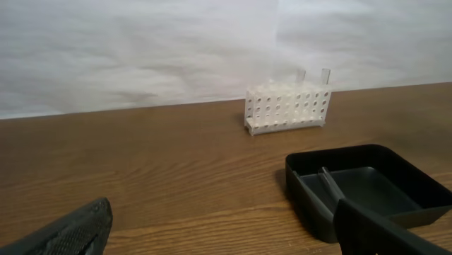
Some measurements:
| lateral move to align with the black tray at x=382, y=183 | 0.24 m right |
| fingers to the black tray forward along the gripper's axis | 0.23 m |
